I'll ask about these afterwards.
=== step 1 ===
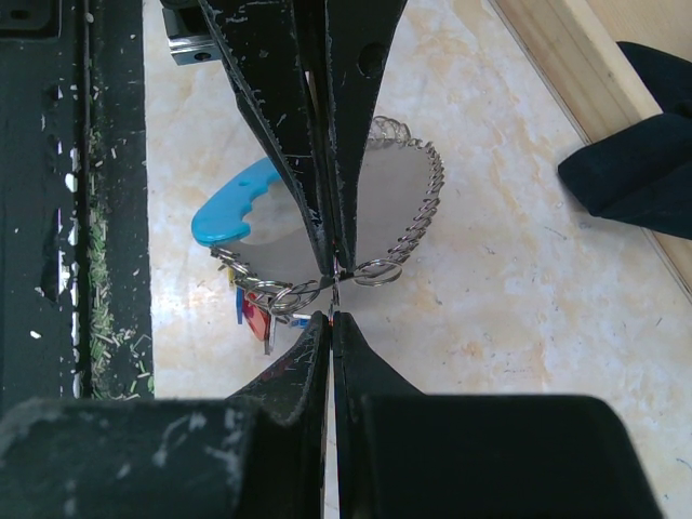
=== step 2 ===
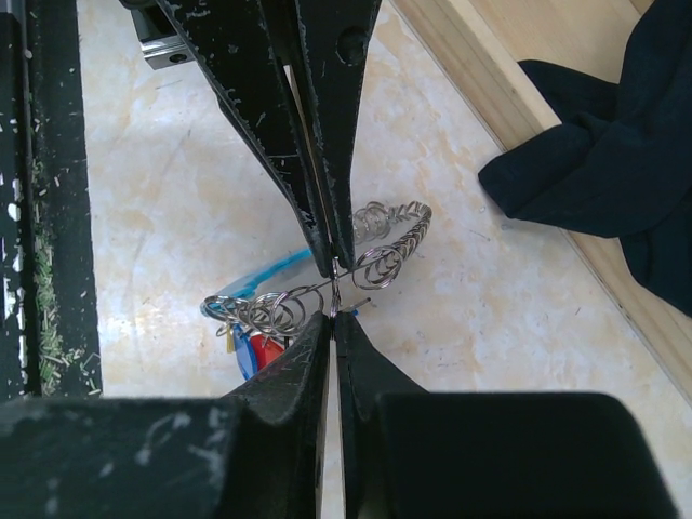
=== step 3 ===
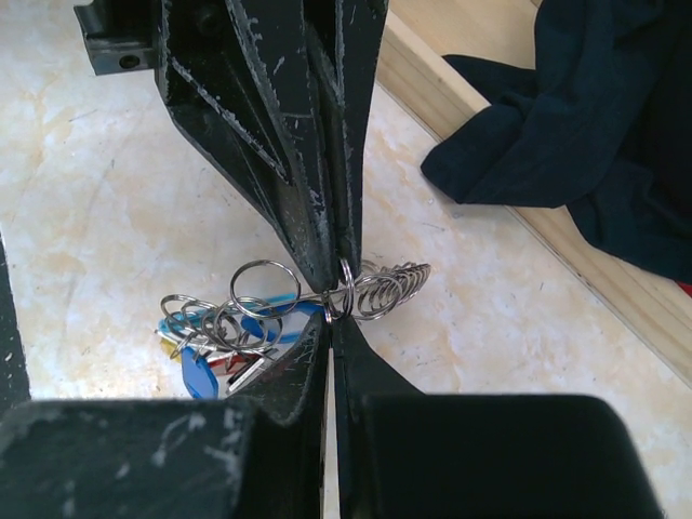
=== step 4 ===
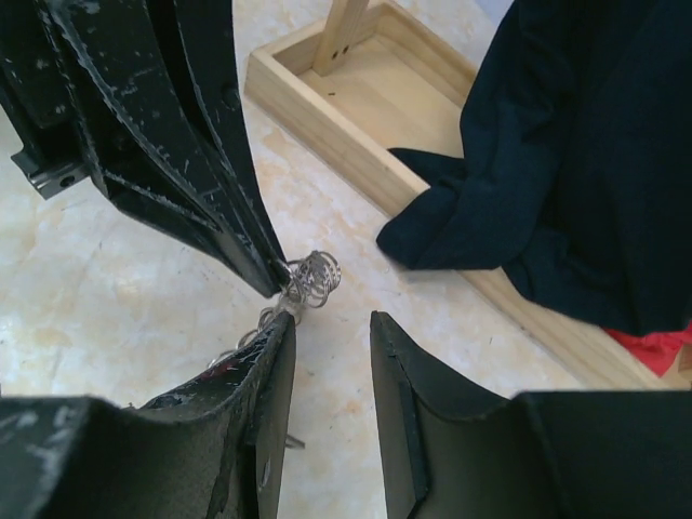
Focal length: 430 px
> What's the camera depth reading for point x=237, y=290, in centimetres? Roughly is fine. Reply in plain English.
Depth: 33 cm.
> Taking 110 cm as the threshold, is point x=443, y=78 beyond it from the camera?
No
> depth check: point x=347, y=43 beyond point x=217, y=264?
Yes
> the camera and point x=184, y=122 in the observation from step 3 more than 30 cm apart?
No
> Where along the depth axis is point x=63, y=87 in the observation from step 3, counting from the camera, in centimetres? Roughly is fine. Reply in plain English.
It's 29 cm away.
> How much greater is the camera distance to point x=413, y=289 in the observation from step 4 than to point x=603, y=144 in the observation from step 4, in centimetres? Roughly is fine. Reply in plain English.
Around 8 cm, I think.
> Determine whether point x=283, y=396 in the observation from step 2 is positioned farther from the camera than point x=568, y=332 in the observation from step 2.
No
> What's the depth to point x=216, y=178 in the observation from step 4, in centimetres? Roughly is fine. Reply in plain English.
Looks like 15 cm.
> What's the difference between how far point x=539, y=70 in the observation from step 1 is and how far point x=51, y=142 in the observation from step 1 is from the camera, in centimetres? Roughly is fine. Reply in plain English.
It's 6 cm farther away.
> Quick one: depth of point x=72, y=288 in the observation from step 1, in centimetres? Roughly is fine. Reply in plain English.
Roughly 26 cm from the viewpoint.
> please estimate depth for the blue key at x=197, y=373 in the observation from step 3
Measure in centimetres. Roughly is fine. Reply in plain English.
The blue key at x=197, y=373 in the observation from step 3 sits about 26 cm away.
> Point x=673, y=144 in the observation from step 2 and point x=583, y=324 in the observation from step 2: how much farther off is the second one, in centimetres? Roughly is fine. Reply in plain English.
by 8 cm
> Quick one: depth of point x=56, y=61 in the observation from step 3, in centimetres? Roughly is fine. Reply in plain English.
30 cm, roughly.
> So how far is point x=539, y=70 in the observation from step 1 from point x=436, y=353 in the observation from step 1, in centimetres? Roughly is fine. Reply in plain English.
Just about 23 cm.
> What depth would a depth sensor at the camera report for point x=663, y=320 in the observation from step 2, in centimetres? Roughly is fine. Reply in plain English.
I'd say 32 cm.
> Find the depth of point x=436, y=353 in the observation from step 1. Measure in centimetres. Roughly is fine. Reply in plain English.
Close to 29 cm.
